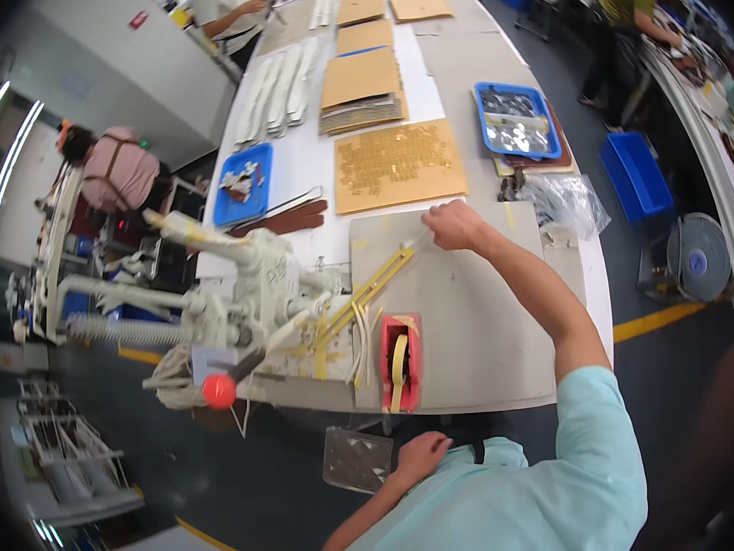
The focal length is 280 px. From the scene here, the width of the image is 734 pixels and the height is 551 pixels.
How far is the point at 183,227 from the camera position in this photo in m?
0.275

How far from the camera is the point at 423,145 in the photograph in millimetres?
723

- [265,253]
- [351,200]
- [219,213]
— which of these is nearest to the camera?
[265,253]

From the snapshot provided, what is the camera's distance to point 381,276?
2.057ft

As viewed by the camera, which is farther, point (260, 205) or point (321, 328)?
point (260, 205)

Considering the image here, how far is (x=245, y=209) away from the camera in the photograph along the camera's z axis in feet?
2.687

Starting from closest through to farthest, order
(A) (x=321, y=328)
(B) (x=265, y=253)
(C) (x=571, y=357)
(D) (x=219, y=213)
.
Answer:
(C) (x=571, y=357), (B) (x=265, y=253), (A) (x=321, y=328), (D) (x=219, y=213)

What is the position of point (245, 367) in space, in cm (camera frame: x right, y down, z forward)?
(-13.2, 10.1, 27.5)

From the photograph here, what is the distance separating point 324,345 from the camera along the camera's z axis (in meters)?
0.631

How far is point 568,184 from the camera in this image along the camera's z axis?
55.2cm

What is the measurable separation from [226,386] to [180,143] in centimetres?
183.0

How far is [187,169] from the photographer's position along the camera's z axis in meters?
1.627

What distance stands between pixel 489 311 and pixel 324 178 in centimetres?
56.9

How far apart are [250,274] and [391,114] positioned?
629mm

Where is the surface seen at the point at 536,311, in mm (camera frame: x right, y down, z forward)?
(250, 54, 359)

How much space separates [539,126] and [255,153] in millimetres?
880

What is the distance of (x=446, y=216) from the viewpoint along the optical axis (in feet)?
1.634

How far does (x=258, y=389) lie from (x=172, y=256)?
1.436 metres

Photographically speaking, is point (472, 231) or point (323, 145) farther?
point (323, 145)

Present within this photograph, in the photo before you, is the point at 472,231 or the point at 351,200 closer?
the point at 472,231

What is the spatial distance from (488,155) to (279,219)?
2.044 feet

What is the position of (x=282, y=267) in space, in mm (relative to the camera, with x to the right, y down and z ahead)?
(-145, -13, 470)

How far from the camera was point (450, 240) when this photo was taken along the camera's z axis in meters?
0.501
